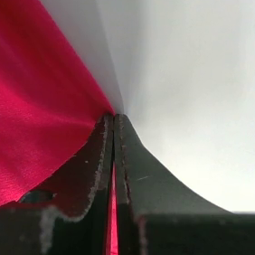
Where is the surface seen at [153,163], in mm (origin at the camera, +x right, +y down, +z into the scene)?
(6, 9, 94)

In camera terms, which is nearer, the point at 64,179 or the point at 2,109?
the point at 64,179

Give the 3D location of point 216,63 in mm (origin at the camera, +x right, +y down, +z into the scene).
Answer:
(35, -26, 145)

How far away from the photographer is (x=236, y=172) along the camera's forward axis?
17.8 cm

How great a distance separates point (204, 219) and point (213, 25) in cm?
11.7

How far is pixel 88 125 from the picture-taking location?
0.497ft

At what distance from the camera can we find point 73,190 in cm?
7.2

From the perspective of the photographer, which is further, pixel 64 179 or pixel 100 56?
pixel 100 56

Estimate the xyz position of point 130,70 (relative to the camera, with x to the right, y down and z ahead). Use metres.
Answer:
(0.001, -0.023, 0.145)

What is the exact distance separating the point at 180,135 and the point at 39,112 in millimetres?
64

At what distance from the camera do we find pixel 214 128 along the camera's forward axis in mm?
162

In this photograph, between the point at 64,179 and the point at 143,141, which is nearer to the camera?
the point at 64,179

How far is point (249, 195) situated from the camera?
187 mm

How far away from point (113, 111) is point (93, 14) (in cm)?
4.3

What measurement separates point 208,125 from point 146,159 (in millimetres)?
72

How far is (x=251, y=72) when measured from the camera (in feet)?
0.484

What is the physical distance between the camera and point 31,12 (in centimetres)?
12.1

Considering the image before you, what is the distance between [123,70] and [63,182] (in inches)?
3.01

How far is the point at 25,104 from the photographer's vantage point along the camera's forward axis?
13.6 cm

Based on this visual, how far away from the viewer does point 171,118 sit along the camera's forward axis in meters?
0.159

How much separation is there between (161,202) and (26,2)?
87mm
